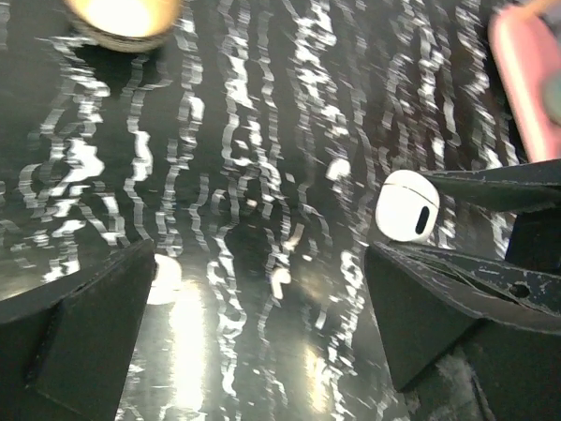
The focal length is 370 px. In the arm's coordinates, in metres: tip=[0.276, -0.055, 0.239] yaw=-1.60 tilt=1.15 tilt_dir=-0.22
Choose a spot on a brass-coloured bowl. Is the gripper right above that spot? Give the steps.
Brass-coloured bowl: pixel (126, 10)
Where the gripper would land: (170, 270)
Error right in the image ≈ -0.063 m
Error up in the image ≈ 0.240 m
Image right, in the arm's axes = (cos(yaw), sin(yaw)) = (cos(-1.60), sin(-1.60)) = (-0.029, -1.000)
Image up, in the arm's axes = (-sin(yaw), cos(yaw)) = (1.000, -0.029)
Move = error right · image right + error up · image up = -0.063 · (-0.029, -1.000) + 0.240 · (1.000, -0.029) = (0.242, 0.056) m
Target = tip + move = (0.276, -0.055) + (0.242, 0.056) = (0.518, 0.001) m
Length of the move = √(0.242² + 0.056²) = 0.248 m
Lined up (within 0.02 m)? 0.248 ≥ 0.02, so no
